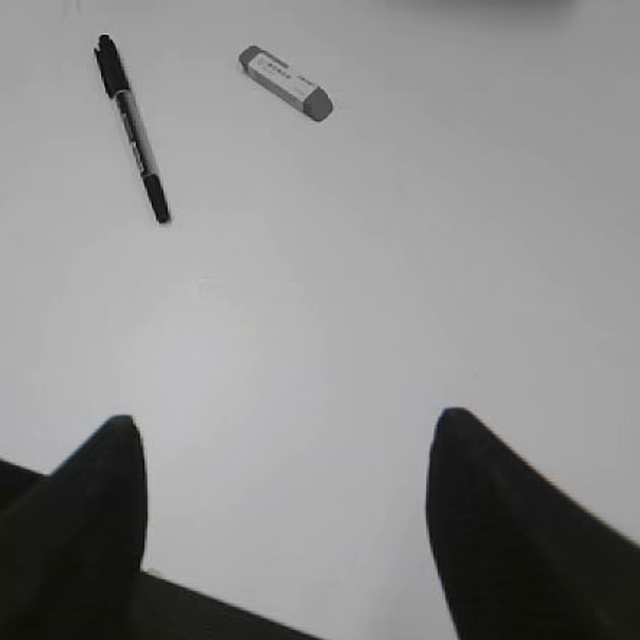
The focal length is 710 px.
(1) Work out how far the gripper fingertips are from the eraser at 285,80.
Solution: 13.6 inches, roughly.
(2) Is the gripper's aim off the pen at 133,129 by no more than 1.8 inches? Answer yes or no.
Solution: No.
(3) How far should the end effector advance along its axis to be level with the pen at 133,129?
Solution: 12.7 inches more.
